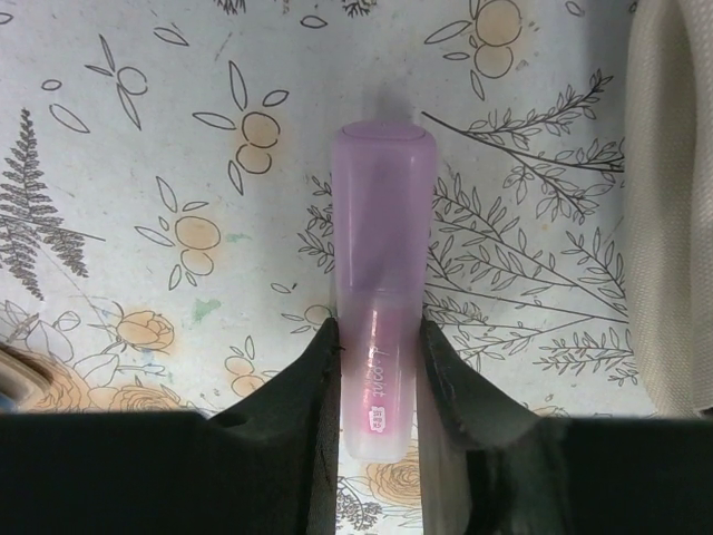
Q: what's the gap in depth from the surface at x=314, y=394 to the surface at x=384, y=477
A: 10.6 cm
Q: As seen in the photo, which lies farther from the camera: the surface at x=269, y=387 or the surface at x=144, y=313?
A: the surface at x=144, y=313
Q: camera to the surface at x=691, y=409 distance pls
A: 10.4 cm
